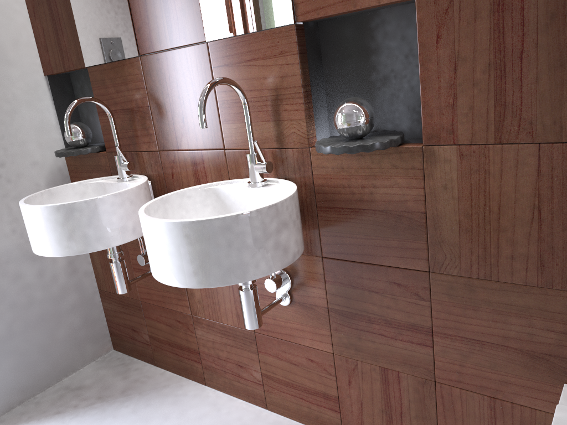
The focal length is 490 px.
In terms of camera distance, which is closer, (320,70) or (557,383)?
(557,383)

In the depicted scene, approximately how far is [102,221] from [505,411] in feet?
4.06

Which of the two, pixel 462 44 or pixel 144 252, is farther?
pixel 144 252

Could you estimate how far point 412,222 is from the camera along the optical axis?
3.97 feet

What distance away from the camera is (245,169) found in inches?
58.6

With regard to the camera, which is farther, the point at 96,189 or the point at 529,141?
the point at 96,189

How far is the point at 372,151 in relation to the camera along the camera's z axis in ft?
3.71

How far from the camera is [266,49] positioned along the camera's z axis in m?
1.32

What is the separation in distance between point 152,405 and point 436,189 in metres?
1.39

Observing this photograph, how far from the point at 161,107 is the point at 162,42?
21 centimetres

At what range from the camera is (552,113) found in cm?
96

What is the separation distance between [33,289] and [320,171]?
4.57 feet

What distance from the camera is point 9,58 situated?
1.89 m

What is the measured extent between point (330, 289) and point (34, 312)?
4.34ft

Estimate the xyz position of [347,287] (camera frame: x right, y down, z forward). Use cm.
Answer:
(18, 21, 139)

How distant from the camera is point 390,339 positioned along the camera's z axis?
1.35 meters

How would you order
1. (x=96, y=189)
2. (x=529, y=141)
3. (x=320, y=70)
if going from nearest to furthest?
(x=529, y=141) → (x=320, y=70) → (x=96, y=189)

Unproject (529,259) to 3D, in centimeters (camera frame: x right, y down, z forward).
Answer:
(54, 10, 107)

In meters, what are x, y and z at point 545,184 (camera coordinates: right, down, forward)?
(0.54, -0.06, 1.01)

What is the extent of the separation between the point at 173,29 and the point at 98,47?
39 centimetres

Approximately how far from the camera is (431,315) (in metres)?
1.26

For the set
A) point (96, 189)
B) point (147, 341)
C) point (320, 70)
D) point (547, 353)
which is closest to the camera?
point (547, 353)

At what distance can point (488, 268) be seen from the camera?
3.70 ft
